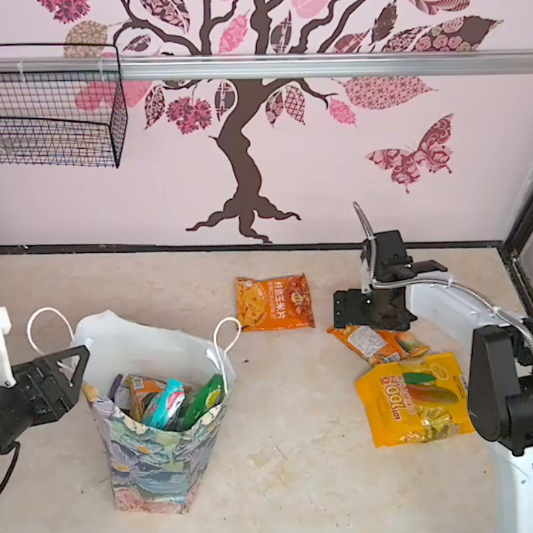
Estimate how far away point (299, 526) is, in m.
0.859
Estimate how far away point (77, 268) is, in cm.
120.6
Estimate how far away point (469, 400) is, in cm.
64.7
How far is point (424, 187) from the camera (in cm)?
118.6
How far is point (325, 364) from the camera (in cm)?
104.5
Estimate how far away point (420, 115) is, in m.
1.049
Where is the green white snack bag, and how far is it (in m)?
(211, 393), 0.772 m
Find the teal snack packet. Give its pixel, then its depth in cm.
(170, 409), 73.9 cm
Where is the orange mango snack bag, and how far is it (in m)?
(143, 389), 0.905 m
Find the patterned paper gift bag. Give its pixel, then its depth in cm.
(158, 399), 73.8 cm
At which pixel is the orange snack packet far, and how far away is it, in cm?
(281, 302), 110.8 cm
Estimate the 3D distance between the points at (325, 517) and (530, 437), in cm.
36.0
